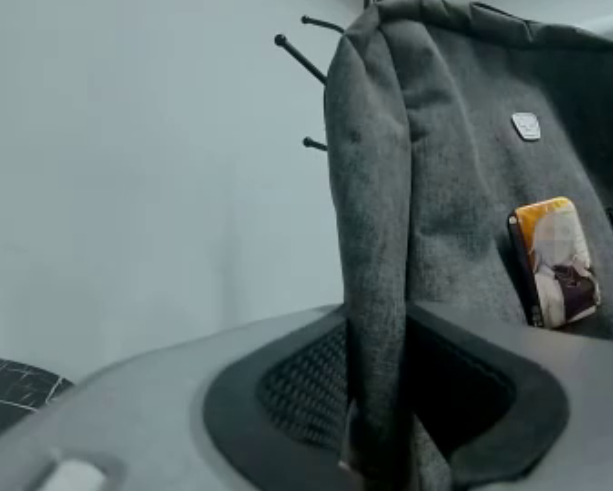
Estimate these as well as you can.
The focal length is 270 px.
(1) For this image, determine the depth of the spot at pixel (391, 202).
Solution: 10.1 cm
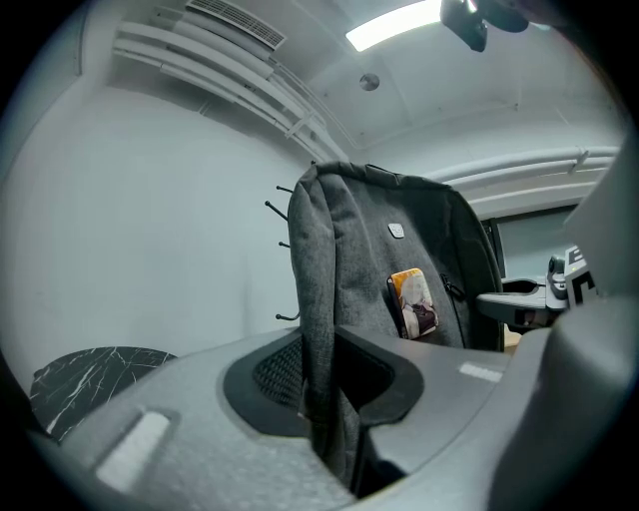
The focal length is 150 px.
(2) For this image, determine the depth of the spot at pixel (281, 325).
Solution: 131.1 cm
